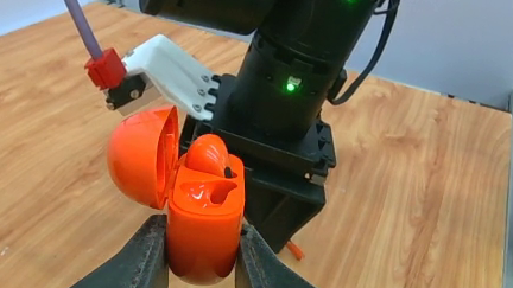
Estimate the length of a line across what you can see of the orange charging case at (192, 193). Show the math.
Real size ≈ 4.7 cm
Endpoints: (139, 113), (234, 258)
Size in the image = √((234 − 139)² + (258 − 113)²) = 173 px
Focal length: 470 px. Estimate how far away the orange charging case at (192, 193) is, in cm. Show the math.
Distance from the camera = focal length × real size ÷ size in the image = 470 × 4.7 ÷ 173 = 12.8 cm
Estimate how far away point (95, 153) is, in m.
0.478
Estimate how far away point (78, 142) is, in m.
0.492
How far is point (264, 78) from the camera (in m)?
0.263
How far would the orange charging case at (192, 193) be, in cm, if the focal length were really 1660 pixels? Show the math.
Distance from the camera = focal length × real size ÷ size in the image = 1660 × 4.7 ÷ 173 = 45.1 cm
